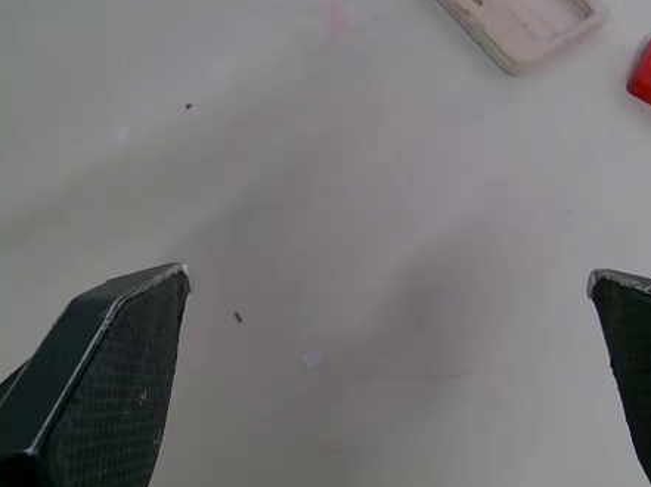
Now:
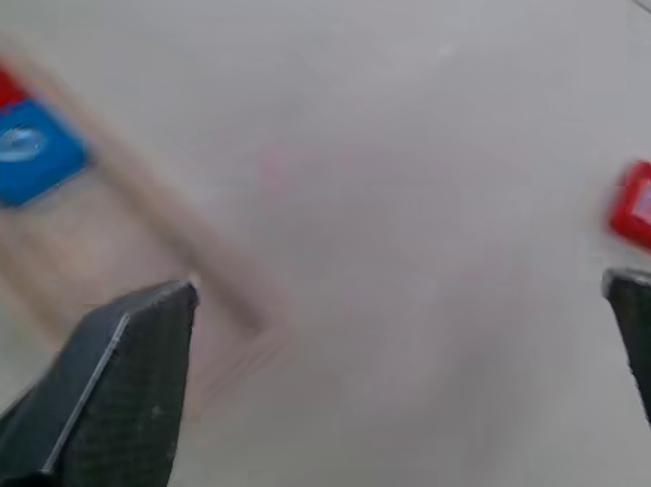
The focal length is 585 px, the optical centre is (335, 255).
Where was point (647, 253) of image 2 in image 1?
out of view
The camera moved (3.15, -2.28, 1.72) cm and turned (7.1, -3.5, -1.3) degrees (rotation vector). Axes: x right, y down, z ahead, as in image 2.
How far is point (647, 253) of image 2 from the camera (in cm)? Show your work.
Same point in image 1: out of view, so can't triangulate
Estimated depth ≈ 19.4 cm
